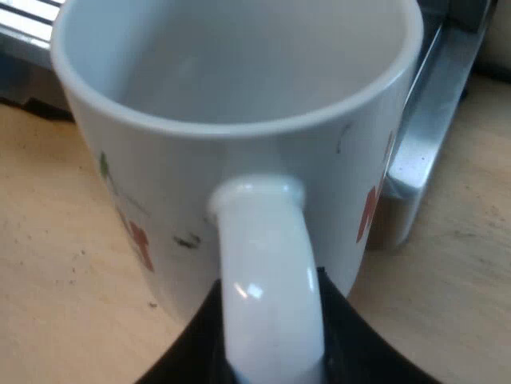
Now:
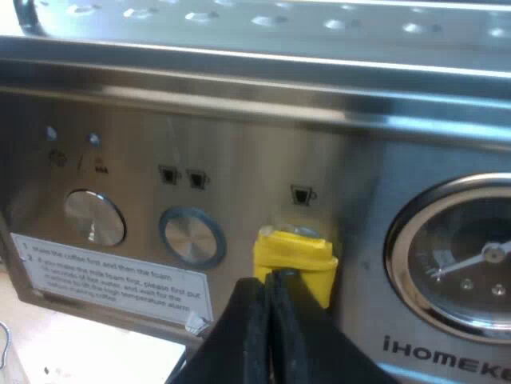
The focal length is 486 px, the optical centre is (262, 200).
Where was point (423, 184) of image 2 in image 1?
out of view
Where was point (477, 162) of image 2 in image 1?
out of view
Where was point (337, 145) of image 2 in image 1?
out of view
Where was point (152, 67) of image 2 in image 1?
out of view
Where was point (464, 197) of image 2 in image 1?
out of view
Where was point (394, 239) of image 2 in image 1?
out of view
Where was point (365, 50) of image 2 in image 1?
out of view
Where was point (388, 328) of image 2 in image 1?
out of view
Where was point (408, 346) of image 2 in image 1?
out of view
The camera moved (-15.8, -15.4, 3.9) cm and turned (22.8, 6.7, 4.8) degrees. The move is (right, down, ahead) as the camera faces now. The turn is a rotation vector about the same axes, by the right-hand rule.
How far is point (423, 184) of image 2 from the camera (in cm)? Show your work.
In image 1: out of view, so can't triangulate
Depth ≈ 11.3 cm
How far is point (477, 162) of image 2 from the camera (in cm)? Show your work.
In image 1: out of view, so can't triangulate
Depth ≈ 10.7 cm
